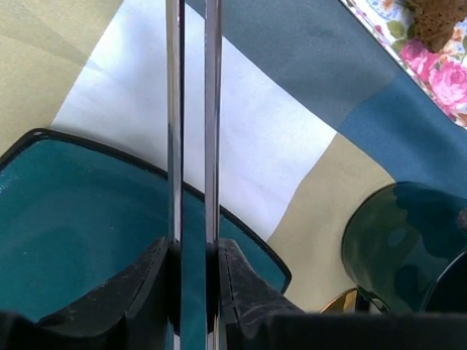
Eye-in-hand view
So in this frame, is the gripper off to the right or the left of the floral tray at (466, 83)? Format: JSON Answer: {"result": "left"}
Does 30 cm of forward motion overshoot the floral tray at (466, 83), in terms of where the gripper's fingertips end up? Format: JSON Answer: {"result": true}
